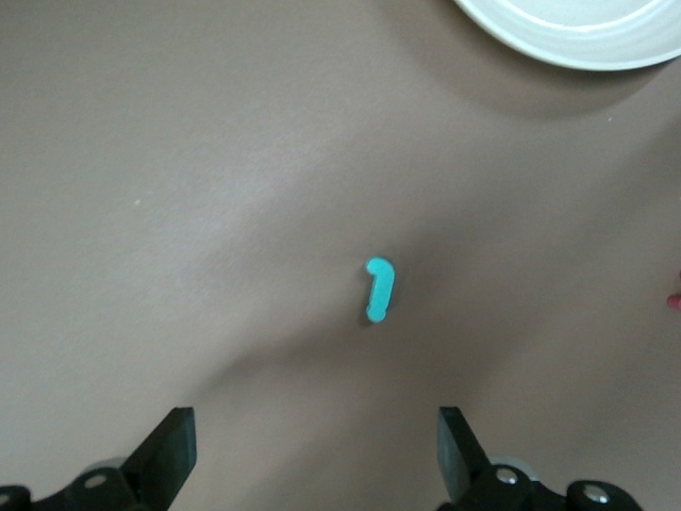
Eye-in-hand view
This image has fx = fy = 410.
Query: What distance separates the surface at x=27, y=214 from the camera in centimetres? Return JSON.
Result: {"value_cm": 20.6}
Query: The surface at x=376, y=153 is how far from the camera in centimetres? Return JSON.
Result: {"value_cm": 21.6}
Query: How far away does the surface at x=149, y=192 sit from the point where this was shot in centimetres? Return JSON.
Result: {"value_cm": 21.0}
Query: what is distance of the surface at x=123, y=413 to the camera
(Unit: centimetres) Return JSON.
Result: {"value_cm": 22.0}
Query: How much distance separates the camera from the surface at x=163, y=295 in centimetres? Return JSON.
Result: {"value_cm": 21.6}
Query: Not the pixel distance, the real one: how far is the surface at x=27, y=214 from the surface at x=149, y=192 in centimetres? Return JSON.
Result: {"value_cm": 6.2}
Query: distance camera the surface at x=586, y=353
(Unit: centimetres) Return JSON.
Result: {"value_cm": 23.7}
